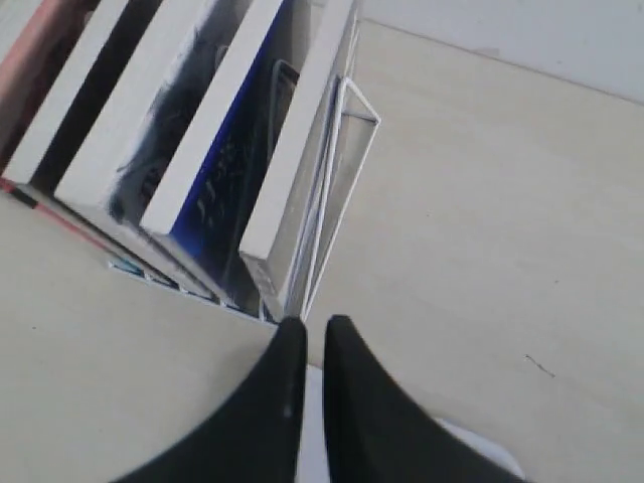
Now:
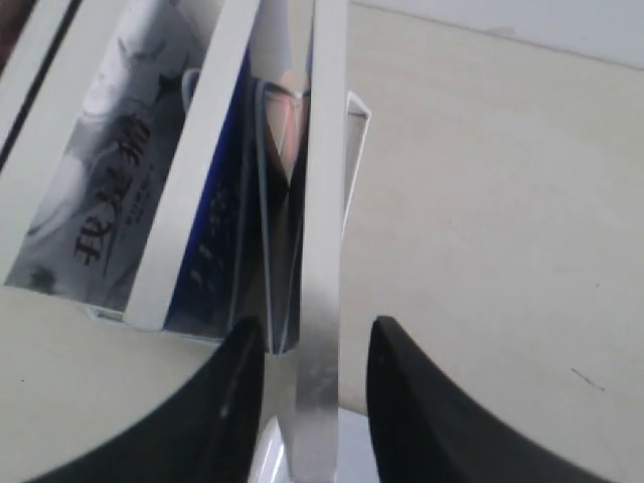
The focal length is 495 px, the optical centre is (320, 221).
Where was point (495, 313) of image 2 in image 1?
[460, 297]
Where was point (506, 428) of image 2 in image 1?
on the gripper
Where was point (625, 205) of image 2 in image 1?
[584, 212]
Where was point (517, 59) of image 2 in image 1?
[499, 79]
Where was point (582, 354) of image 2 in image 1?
[534, 339]
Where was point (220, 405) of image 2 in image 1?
on the gripper
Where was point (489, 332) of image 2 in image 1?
[453, 313]
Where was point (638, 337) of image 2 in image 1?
[586, 328]
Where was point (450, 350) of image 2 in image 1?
[416, 327]
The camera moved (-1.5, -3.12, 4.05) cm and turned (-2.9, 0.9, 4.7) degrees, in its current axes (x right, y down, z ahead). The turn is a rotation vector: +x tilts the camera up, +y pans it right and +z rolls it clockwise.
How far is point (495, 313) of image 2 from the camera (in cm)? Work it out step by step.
Match in image 1: (460, 297)
Lens distortion: small
Corrected for the turn = (460, 297) rotated by (2.9, -0.9, -4.7) degrees = (456, 260)
Disparity in y = 260 − 313 = -53 px
Pixels from centre = 260 − 221 = 39 px
Depth = (focal length × move down − pixels from centre × move ahead) ÷ disparity = (495 × (-3.12) − 39 × 4.05) ÷ (-53) = (-1544.4 − 157.95) ÷ (-53) = -1702.35 ÷ (-53) = 32.1 cm
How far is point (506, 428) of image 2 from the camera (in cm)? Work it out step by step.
Match in image 1: it moves with the camera, so can't triangulate
Depth by eye ≈ 7.5 cm
